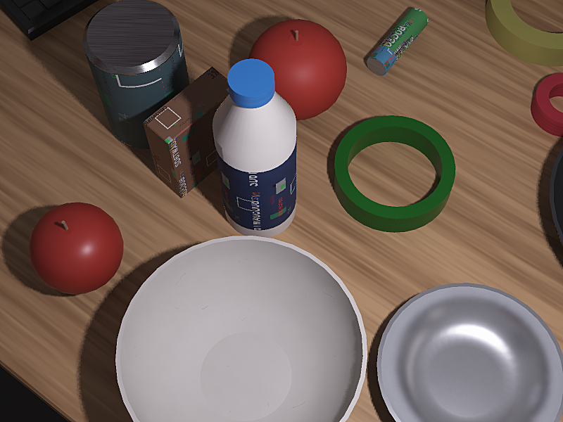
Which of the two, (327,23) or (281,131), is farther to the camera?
(327,23)

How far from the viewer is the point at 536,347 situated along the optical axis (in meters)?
0.615

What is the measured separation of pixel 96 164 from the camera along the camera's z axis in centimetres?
71.3

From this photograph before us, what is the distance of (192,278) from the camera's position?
2.039 feet

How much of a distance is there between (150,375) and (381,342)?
0.543ft

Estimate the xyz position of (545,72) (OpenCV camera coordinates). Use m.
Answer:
(0.235, -0.123, 0.753)

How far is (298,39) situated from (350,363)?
0.852ft

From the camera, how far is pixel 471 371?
2.034 ft

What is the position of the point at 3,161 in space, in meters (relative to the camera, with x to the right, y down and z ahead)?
(-0.235, -0.042, 0.716)

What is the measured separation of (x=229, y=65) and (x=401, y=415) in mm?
348

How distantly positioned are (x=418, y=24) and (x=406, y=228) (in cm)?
20.0

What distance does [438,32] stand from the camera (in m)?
0.776

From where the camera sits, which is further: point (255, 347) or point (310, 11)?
point (310, 11)

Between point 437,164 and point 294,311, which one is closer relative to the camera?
point 294,311

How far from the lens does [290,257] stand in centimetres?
61.2

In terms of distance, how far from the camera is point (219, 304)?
0.637 metres

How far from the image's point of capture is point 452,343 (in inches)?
24.81
